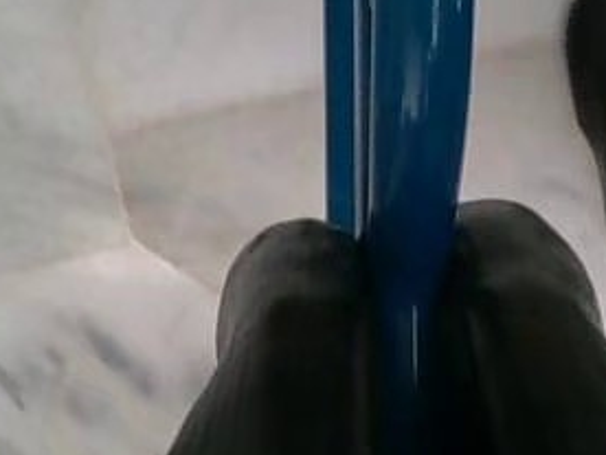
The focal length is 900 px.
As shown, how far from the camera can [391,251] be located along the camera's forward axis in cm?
7.8

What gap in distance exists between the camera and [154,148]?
0.66 m

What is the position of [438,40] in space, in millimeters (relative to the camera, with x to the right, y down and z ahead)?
(11, -15, 73)

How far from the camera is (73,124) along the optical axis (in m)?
0.67

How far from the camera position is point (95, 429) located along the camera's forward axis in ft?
2.34

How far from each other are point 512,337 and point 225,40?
1.926ft

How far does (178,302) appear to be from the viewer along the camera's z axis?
0.68 metres

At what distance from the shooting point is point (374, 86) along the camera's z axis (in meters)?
0.08

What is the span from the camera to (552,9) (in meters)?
0.58

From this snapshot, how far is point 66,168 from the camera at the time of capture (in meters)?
0.68

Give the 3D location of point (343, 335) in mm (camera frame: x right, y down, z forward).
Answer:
(3, 8, 71)

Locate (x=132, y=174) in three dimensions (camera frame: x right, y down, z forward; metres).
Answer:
(-0.124, -0.040, 0.669)

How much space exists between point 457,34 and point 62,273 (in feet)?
2.15

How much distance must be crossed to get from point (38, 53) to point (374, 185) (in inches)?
25.02

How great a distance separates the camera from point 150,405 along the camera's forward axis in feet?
2.30
